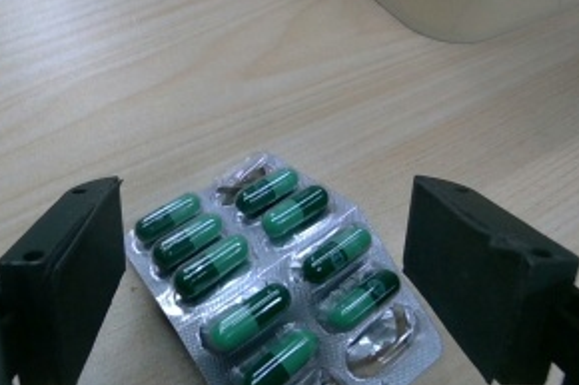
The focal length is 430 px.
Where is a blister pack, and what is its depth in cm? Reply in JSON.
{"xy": [258, 256], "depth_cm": 11.4}
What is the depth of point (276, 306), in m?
0.103
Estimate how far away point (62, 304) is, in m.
0.068
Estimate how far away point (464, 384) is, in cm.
11.0
